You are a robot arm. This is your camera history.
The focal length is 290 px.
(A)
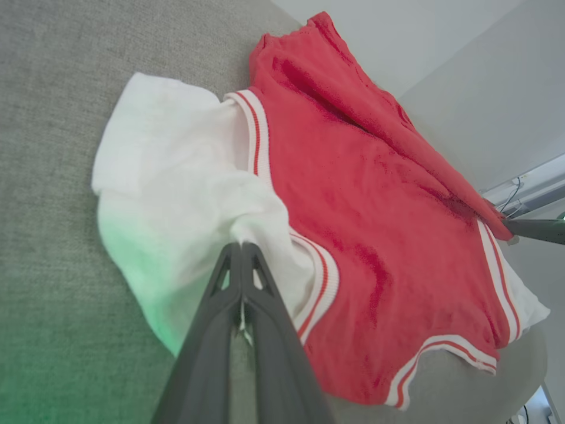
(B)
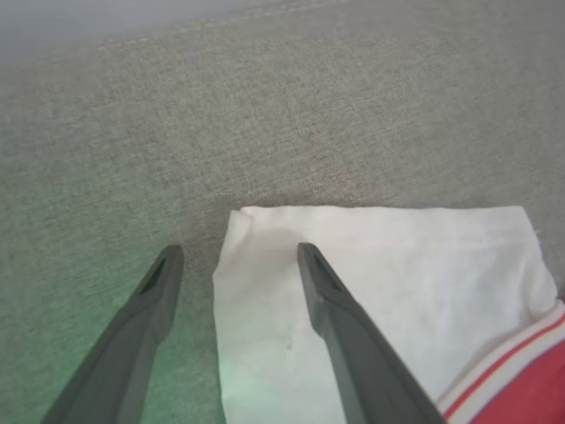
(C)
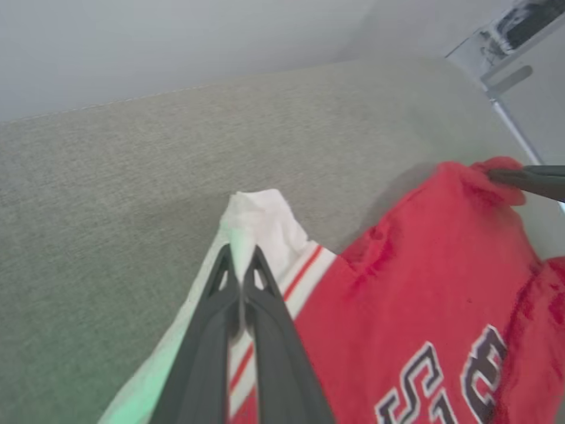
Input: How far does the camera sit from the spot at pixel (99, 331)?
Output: 0.132 metres.
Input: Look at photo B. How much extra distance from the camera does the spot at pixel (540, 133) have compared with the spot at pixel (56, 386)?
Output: 0.089 metres.
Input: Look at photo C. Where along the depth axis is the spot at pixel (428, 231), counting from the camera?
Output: 0.271 metres.
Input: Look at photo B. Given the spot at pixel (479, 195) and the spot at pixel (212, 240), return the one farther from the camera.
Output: The spot at pixel (479, 195).
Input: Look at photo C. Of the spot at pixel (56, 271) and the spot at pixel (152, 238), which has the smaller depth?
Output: The spot at pixel (56, 271).
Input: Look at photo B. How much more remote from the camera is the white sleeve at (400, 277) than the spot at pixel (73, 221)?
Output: 0.040 metres.
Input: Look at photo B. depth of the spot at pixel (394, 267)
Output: 0.145 metres.
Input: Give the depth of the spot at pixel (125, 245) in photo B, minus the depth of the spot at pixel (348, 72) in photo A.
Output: -0.156 metres.
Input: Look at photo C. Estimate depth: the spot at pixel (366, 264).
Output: 0.225 metres.
